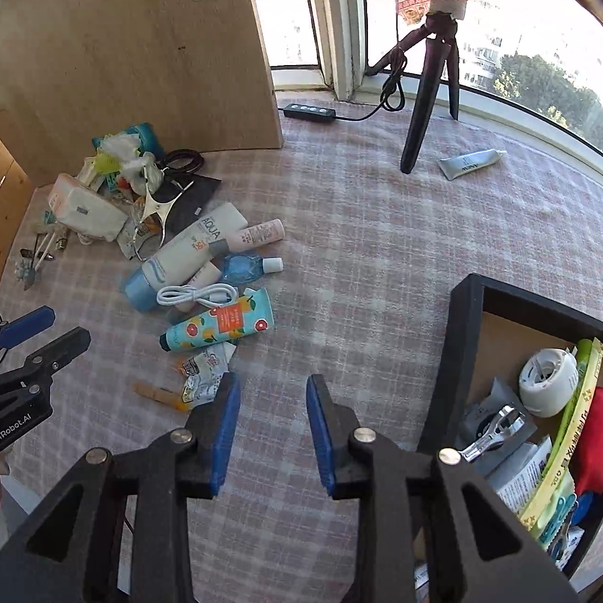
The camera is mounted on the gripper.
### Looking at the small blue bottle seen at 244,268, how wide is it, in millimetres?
Roughly 29 mm.

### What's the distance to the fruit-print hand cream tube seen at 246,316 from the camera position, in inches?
It's 10 in away.

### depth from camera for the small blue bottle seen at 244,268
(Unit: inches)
About 10 in.

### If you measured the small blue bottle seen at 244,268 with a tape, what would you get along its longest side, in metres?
Maybe 0.06 m.

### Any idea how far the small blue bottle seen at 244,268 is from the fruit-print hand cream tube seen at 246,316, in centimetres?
Looks like 5 cm.

